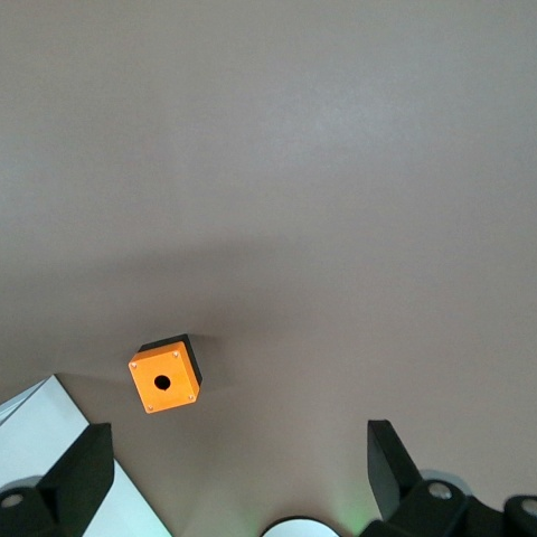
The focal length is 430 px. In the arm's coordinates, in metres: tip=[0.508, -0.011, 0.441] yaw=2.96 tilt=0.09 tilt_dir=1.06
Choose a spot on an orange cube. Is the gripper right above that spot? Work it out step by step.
Orange cube: at (165, 380)
Spot straight below the gripper: (267, 248)
Offset right in the picture ≈ -0.140 m
Offset up in the picture ≈ -0.170 m
Picture right, in the arm's axes = (cos(yaw), sin(yaw)) = (cos(2.96), sin(2.96)) = (-0.984, 0.181)
Picture up, in the arm's axes = (-sin(yaw), cos(yaw)) = (-0.181, -0.984)
Move = offset right × picture right + offset up × picture up = -0.140 × (-0.984, 0.181) + (-0.170) × (-0.181, -0.984) = (0.169, 0.142) m
Target = tip + move = (0.508, -0.011) + (0.169, 0.142) = (0.677, 0.131) m
Distance to move = √(0.169² + 0.142²) = 0.221 m
Lined up (within 0.02 m)? 0.221 ≥ 0.02, so no
